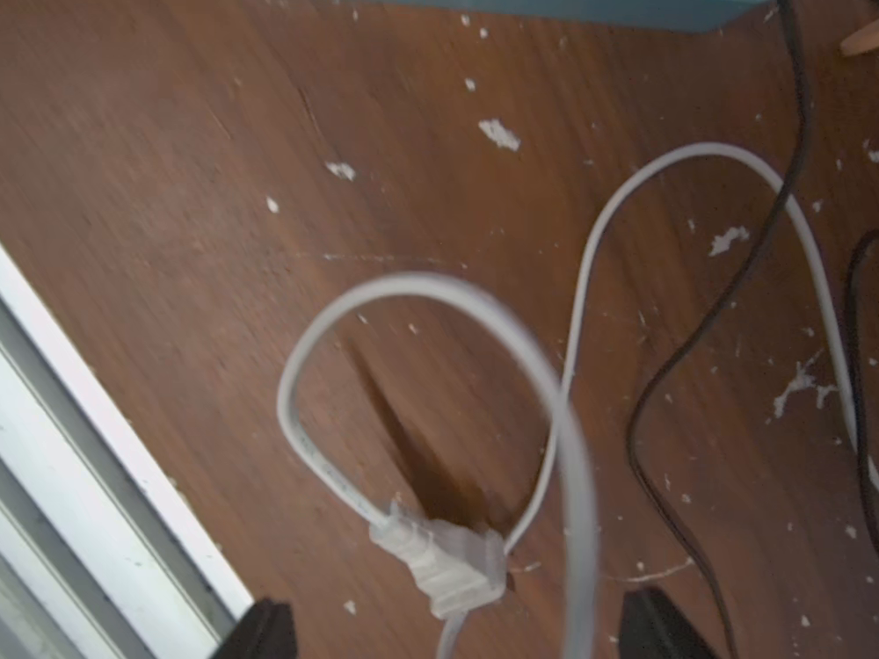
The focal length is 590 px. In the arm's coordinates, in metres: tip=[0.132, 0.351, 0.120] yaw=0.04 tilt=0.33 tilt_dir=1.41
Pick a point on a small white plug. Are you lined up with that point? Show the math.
Small white plug: at (444, 568)
Spot straight below the gripper: (407, 413)
Gap right in the picture ≈ 0.011 m
Gap up in the picture ≈ -0.042 m
Picture right, in the arm's axes = (cos(yaw), sin(yaw)) = (cos(0.04), sin(0.04)) = (0.999, 0.040)
Picture up, in the arm's axes = (-sin(yaw), cos(yaw)) = (-0.040, 0.999)
Move = gap right × picture right + gap up × picture up = 0.011 × (0.999, 0.040) + (-0.042) × (-0.040, 0.999) = (0.013, -0.042) m
Target = tip + move = (0.132, 0.351) + (0.013, -0.042) = (0.145, 0.309) m
Distance to move = √(0.013² + (-0.042)²) = 0.044 m
Lined up (within 0.02 m)? 0.044 ≥ 0.02, so no
